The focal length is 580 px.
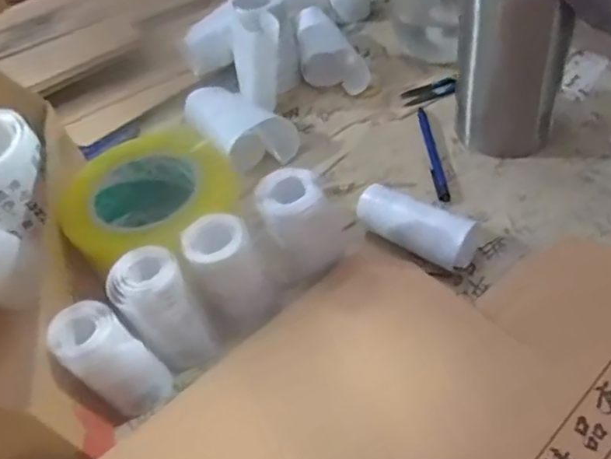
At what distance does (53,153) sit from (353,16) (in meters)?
0.420

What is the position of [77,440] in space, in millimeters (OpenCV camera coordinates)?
(-138, 134, 381)

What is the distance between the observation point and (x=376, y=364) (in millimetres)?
390

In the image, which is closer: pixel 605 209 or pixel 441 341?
pixel 441 341

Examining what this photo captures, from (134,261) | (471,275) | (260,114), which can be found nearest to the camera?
(134,261)

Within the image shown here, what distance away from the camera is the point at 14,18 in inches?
37.63

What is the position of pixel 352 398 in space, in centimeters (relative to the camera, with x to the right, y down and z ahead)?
(3.3, 11.4, 37.8)

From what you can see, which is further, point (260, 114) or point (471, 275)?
point (260, 114)

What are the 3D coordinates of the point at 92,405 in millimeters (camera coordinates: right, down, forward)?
(-140, 121, 414)

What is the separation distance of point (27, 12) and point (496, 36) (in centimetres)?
74.9

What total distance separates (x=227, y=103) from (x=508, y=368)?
40.0cm

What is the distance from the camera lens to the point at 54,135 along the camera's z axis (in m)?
0.541

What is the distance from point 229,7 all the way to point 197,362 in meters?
0.364

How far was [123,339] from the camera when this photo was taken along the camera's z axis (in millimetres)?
388

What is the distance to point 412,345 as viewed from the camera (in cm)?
39.1

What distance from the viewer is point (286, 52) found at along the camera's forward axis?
2.219 feet

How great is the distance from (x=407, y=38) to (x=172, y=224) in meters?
0.396

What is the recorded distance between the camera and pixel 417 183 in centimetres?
54.0

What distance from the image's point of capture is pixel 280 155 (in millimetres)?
586

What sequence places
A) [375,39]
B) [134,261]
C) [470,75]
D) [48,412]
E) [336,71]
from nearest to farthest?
[48,412]
[134,261]
[470,75]
[336,71]
[375,39]

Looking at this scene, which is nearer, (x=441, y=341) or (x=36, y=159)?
(x=441, y=341)

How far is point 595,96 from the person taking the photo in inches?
23.24

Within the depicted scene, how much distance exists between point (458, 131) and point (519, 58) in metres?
0.109
